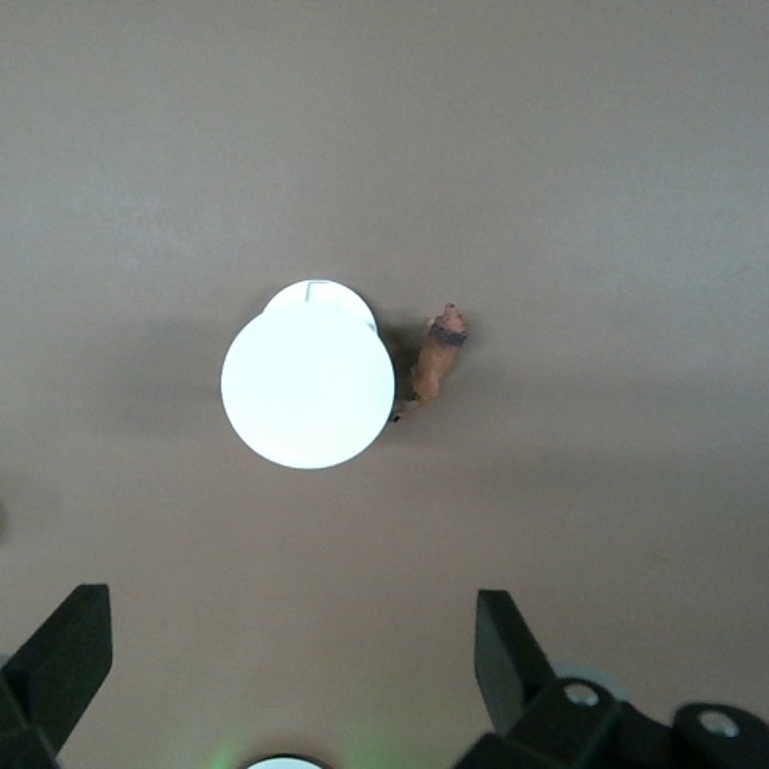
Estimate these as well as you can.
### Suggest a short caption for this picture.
Small animal figurine beside a white round object

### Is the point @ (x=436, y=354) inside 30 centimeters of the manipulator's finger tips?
no

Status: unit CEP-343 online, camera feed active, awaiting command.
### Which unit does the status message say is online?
CEP-343

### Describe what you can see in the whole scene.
A bright white round object and a small brown animal figurine with a dark band sit close together on a plain greyish-beige surface. Two dark gripper fingers reach in from the lower corners, and part of another round white object shows at the bottom edge.

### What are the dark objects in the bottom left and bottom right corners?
Your gripper's fingers

